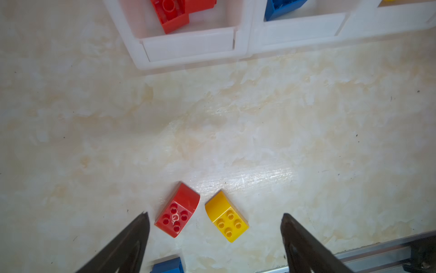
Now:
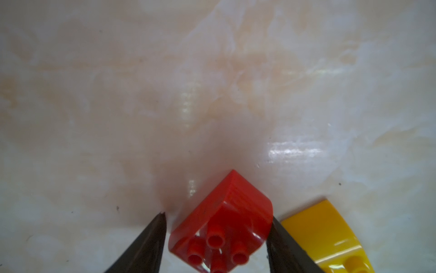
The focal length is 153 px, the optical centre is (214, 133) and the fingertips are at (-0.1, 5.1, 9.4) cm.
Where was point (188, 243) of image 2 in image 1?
[161, 217]
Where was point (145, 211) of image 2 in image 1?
[141, 210]
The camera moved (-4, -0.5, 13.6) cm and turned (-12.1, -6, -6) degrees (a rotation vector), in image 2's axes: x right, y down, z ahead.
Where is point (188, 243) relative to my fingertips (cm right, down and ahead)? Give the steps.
Same point in image 1: (161, 217)
Lens distortion: small
With the camera's turn undone = (161, 217) rotated by (12.1, 6, 6) degrees = (176, 173)
Parallax in y = 173 − 243 = -70 px
Pixels from centre = 173 − 133 = 40 px
Depth = (focal length × move down − pixels from centre × move ahead) ÷ parallax = (153 × (-0.5) − 40 × 13.6) ÷ (-70) = (-76.5 − 544) ÷ (-70) = -620.5 ÷ (-70) = 8.9 cm
Right of the camera ≈ -1.5 cm
Down from the camera ≈ 5.9 cm
From the fingertips = (right, down, depth) − fingertips = (-1.5, 5.9, 8.9) − (-0.1, 5.1, 9.4) = (-1.4, 0.8, -0.5) cm
Between the fingers? yes
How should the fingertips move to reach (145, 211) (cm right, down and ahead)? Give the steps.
Same point in image 1: (141, 210)
Lens distortion: small
With the camera's turn undone = (141, 210) rotated by (12.1, 6, 6) degrees = (159, 164)
Parallax in y = 164 − 211 = -47 px
Pixels from centre = 164 − 133 = 31 px
Depth = (focal length × move down − pixels from centre × move ahead) ÷ parallax = (153 × (-0.5) − 31 × 13.6) ÷ (-47) = (-76.5 − 421.6) ÷ (-47) = -498.1 ÷ (-47) = 10.6 cm
Right of the camera ≈ -4.8 cm
Down from the camera ≈ 5.0 cm
From the fingertips = (right, down, depth) − fingertips = (-4.8, 5.0, 10.6) − (-0.1, 5.1, 9.4) = (-4.7, -0.1, 1.2) cm
Between the fingers? maybe
